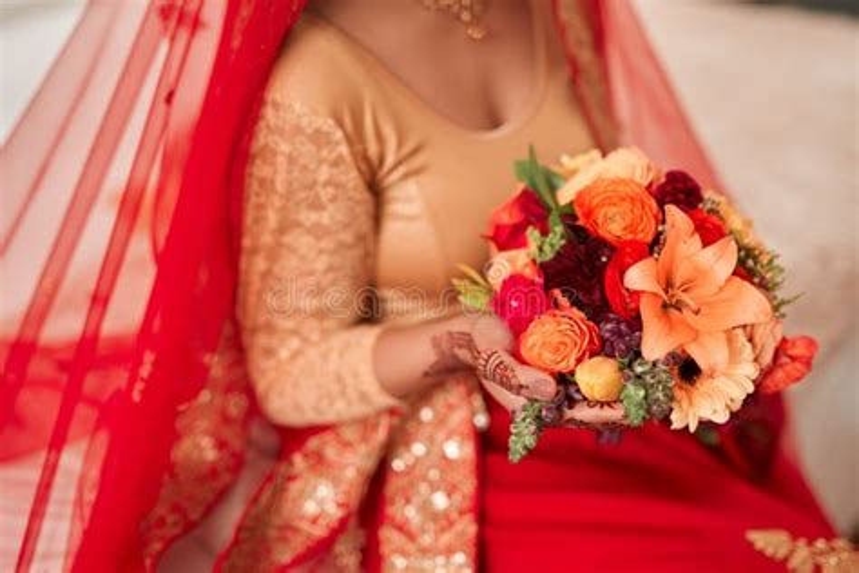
What distance separates the gold embroidered blouse at (366, 214) from the camera? Tell me briefly.
1.43 m, roughly.

need distance the gold embroidered blouse at (366, 214) to the orange lily at (693, 294)
Tell me briefly.
My estimate is 0.33 m.

If you measured straight from the lace sleeve at (307, 272) to the floral bouquet at (633, 292) with a ruler, what would you get? Tell me briefly.
Around 0.32 m.

Please give distance of the point at (423, 149) from the point at (388, 477). Tell me briefly.
Estimated: 0.31 m.

